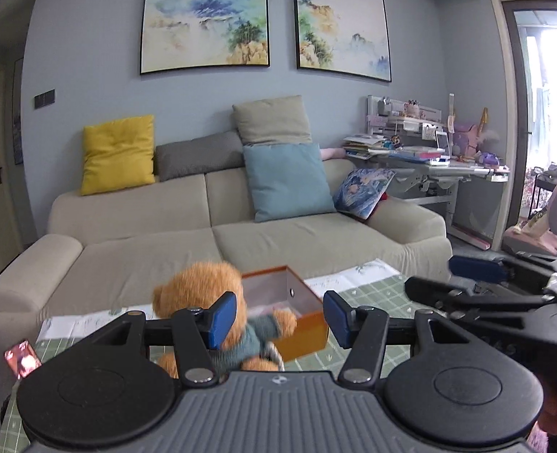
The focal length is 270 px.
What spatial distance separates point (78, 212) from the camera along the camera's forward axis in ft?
3.695

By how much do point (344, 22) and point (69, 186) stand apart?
2.070 meters

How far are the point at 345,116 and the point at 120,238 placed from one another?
156.0 centimetres

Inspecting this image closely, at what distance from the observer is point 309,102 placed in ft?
5.180

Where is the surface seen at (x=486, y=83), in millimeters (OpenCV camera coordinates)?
(1706, -1194, 1473)

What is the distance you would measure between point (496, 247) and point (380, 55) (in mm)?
1792

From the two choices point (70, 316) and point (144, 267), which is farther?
point (144, 267)

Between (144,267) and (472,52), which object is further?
(472,52)

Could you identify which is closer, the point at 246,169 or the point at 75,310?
the point at 75,310

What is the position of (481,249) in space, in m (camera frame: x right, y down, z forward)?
(1.684, 0.177, 1.764)

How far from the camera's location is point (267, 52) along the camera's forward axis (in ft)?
4.512

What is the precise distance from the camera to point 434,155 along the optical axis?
3.938 feet

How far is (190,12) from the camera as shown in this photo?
113.5cm

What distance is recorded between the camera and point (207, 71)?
1329mm

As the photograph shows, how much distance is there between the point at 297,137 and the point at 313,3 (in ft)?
3.244

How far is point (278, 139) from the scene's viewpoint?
1.470 m

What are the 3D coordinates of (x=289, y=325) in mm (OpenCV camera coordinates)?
(15, 138, 361)

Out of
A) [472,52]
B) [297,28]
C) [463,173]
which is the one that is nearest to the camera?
[463,173]

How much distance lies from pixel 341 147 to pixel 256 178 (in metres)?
0.732

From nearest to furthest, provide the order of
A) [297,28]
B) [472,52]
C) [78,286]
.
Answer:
1. [78,286]
2. [297,28]
3. [472,52]

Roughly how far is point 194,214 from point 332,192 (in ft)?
2.496

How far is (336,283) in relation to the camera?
793mm

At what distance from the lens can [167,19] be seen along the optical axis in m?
1.109
